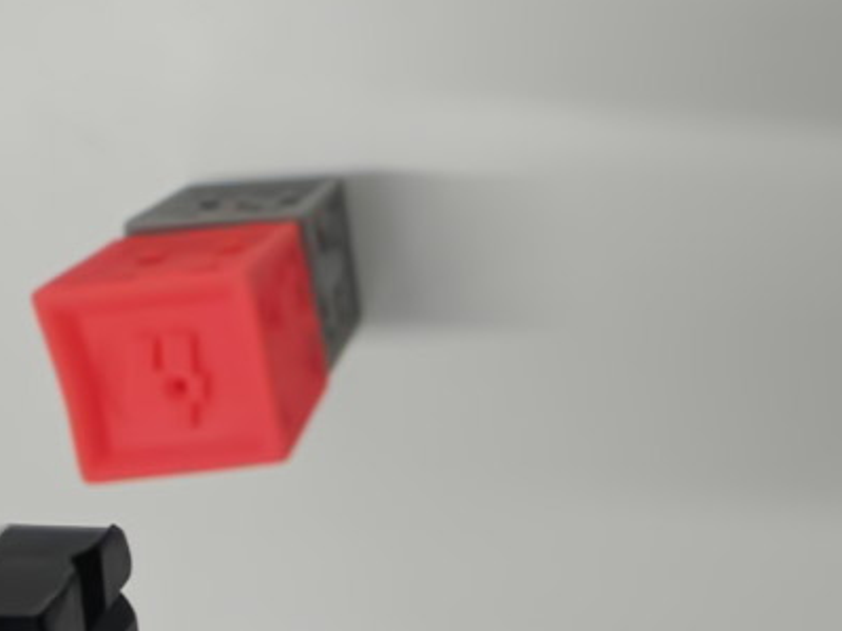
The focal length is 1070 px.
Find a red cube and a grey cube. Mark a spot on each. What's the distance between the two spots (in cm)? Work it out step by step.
Red cube: pixel (184, 334), depth: about 27.4 cm
Grey cube: pixel (311, 201), depth: about 34.2 cm
Gap across the image: about 4.2 cm
Depth gap = 34.2 - 27.4 = 6.8 cm
Total distance = sqrt(gap across the image^2 + depth gap^2) = sqrt(4.2^2 + 6.8^2) = 8.0 cm
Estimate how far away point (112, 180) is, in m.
0.371
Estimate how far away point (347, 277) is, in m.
0.368
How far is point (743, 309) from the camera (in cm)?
38.1
